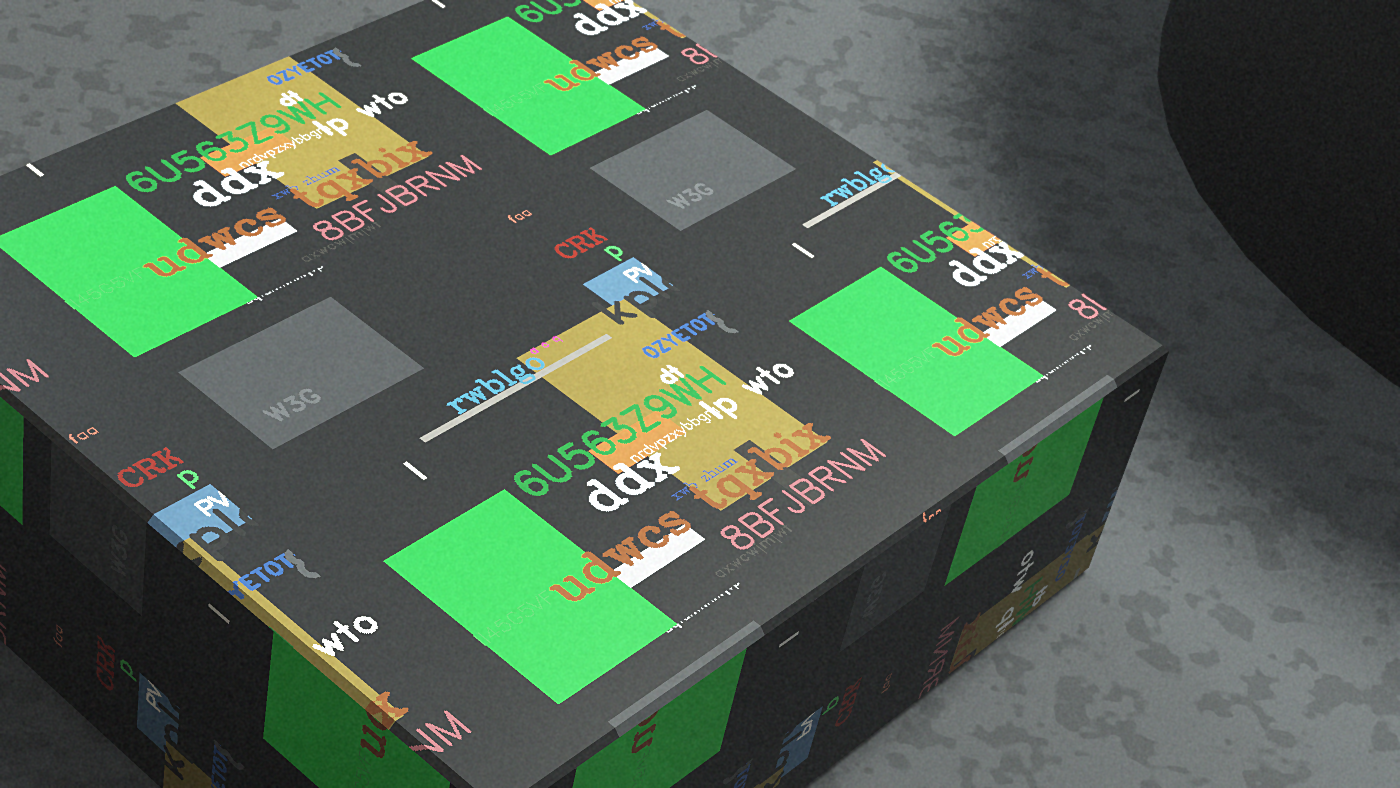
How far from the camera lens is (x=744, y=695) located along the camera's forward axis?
0.29 m

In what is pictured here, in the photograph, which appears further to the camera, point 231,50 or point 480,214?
point 231,50

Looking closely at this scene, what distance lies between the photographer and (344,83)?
351 mm

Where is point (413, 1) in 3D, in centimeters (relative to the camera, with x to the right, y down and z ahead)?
(-4.8, -6.5, 44.3)

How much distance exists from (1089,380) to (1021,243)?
9.3cm

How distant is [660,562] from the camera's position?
0.29 meters

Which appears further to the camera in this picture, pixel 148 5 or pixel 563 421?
pixel 148 5

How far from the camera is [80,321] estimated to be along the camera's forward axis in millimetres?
307

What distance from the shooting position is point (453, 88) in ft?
1.16

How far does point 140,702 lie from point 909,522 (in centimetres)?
9.0

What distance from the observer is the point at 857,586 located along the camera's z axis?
0.988ft

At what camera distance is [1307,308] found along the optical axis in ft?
1.37

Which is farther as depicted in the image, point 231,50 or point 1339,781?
point 231,50

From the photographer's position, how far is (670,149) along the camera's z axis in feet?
1.16

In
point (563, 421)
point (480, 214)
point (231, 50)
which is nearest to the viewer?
point (563, 421)

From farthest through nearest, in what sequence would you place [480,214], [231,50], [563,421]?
[231,50]
[480,214]
[563,421]

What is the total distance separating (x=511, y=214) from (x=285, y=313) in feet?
0.12

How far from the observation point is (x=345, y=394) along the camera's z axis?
1.000 ft

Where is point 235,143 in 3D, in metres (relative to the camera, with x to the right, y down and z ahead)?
(-0.059, -0.032, 0.337)

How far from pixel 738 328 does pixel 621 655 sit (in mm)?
59

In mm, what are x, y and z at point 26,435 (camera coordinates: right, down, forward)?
(-75, 5, 295)

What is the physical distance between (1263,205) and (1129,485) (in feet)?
0.22

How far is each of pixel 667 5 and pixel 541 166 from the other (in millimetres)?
118
